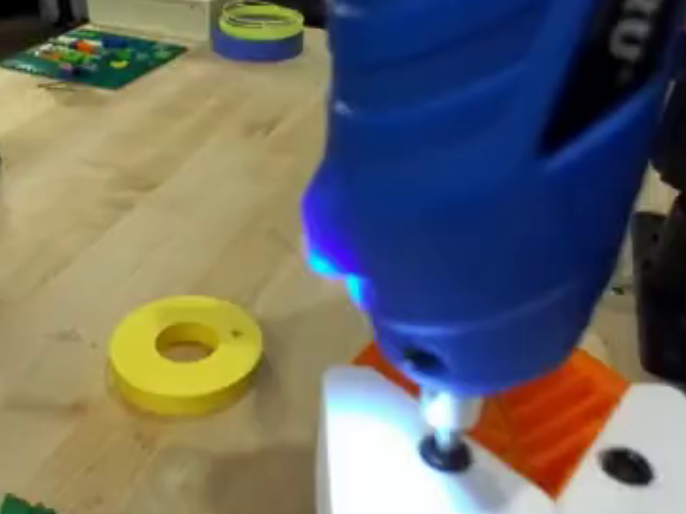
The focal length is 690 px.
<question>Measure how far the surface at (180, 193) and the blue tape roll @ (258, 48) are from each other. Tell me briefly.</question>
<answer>approx 13.6 in</answer>
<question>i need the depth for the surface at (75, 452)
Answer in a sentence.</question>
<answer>The camera is 13.5 in from the surface at (75, 452).</answer>
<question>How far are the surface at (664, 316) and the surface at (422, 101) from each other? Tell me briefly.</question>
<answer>Somewhere around 16.3 in.</answer>
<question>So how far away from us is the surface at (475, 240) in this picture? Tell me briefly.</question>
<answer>4.3 in from the camera.</answer>
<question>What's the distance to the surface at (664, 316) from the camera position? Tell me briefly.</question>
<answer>18.2 in, roughly.</answer>
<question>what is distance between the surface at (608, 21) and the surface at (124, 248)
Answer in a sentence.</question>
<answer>They're about 17.8 in apart.</answer>
